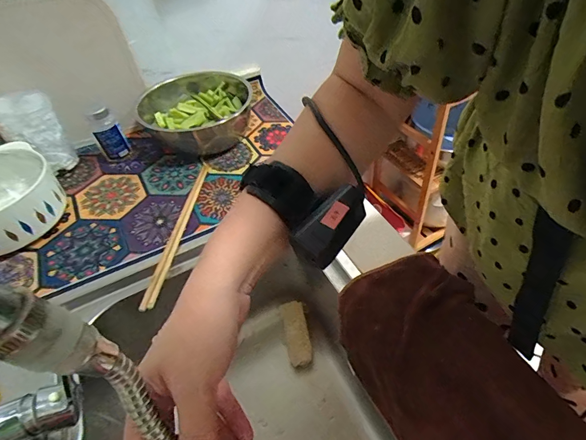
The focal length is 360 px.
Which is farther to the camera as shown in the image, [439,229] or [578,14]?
[439,229]

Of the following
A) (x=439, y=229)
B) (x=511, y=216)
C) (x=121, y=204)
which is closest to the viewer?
(x=511, y=216)

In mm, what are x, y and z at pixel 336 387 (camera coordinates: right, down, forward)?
(72, 270, 573)

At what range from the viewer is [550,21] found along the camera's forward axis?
0.576ft

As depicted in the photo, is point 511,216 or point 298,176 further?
point 511,216

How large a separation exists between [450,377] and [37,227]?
591 mm

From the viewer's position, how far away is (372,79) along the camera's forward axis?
0.971ft

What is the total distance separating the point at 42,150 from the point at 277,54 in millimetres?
494

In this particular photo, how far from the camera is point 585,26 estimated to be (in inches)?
6.12

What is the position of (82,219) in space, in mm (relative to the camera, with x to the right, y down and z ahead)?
(-327, 0, 603)

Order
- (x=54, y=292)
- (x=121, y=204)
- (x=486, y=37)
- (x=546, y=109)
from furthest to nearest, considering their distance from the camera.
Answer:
(x=121, y=204) → (x=54, y=292) → (x=486, y=37) → (x=546, y=109)

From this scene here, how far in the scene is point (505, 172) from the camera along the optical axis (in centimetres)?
34.1

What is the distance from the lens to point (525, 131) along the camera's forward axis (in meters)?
0.234

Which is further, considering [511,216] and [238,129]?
[238,129]

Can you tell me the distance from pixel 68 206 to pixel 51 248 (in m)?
0.080

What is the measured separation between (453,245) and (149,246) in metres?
0.455

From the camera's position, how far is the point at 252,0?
0.732 metres

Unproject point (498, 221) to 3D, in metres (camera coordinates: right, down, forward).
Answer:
(0.224, 0.001, 0.366)

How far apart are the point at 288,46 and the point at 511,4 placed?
695 mm

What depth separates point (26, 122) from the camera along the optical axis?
61.3 centimetres

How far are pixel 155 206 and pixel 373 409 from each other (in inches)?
18.76

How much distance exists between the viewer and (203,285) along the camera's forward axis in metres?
0.237

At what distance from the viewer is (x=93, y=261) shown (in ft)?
1.798
